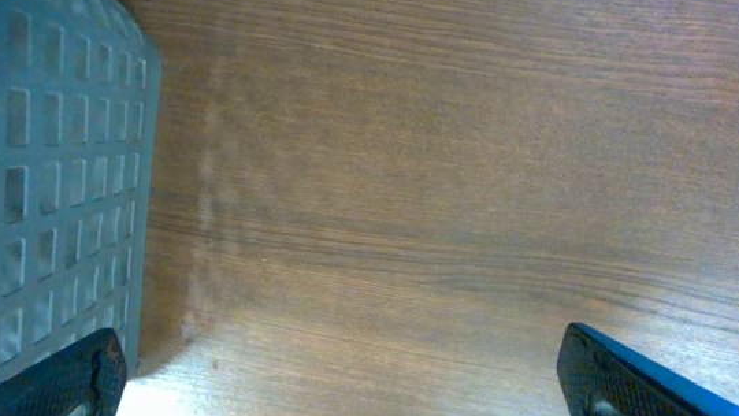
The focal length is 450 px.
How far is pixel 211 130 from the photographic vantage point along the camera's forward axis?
362mm

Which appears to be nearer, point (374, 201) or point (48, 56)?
point (48, 56)

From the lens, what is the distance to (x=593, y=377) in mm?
86

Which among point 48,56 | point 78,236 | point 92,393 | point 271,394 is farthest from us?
point 271,394

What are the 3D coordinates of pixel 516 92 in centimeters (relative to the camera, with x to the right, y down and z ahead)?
(11.1, -8.8, 34.0)

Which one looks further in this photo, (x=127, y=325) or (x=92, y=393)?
(x=127, y=325)

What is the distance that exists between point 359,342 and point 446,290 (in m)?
0.086

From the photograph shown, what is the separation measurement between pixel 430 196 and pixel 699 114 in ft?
0.668

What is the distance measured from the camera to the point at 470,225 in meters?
0.357

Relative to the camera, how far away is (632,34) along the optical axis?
328mm

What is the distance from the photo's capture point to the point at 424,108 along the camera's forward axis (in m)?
0.347

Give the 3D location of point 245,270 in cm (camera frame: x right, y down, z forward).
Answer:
(-10.6, 5.3, 37.8)

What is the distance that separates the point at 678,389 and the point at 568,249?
302 mm

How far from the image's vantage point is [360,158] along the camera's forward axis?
35.6 centimetres

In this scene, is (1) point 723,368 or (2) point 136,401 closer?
(1) point 723,368

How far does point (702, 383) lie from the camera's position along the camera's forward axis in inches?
14.20

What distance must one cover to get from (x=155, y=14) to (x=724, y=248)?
482mm

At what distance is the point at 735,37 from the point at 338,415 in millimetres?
422

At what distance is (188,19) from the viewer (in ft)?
1.150

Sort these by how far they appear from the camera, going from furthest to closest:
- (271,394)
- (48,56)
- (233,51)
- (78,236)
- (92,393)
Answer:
(271,394), (233,51), (78,236), (48,56), (92,393)

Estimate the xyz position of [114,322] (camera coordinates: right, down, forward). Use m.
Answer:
(-0.194, 0.087, 0.328)

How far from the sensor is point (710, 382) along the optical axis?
0.360m
